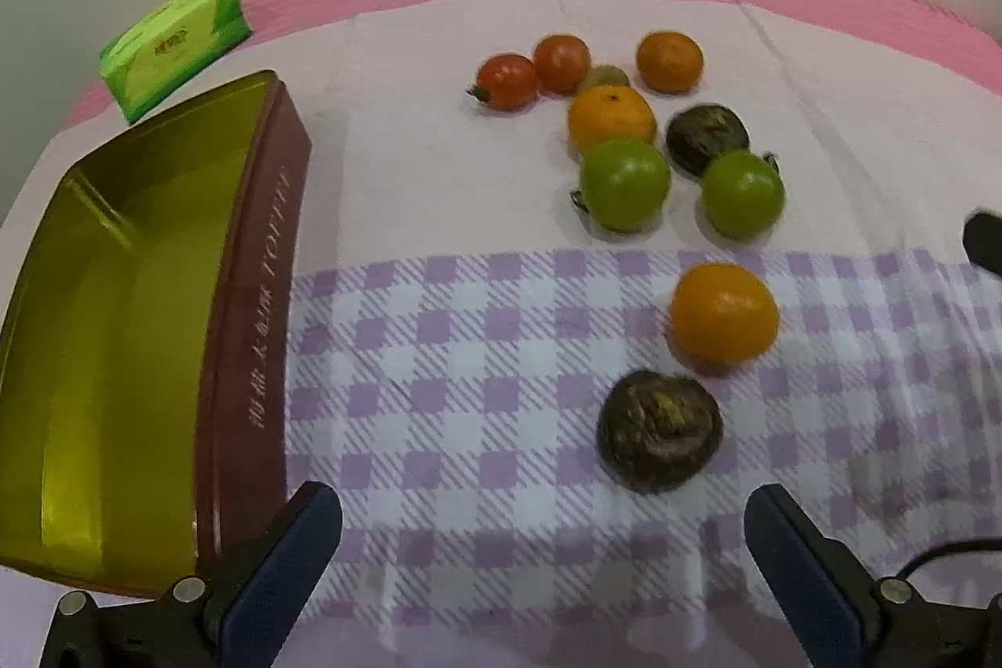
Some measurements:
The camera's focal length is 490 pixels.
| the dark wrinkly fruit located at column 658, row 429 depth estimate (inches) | 5.5 |
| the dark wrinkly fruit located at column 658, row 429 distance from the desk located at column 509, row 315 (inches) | 2.8 |
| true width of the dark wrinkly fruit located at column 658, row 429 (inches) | 1.5 |
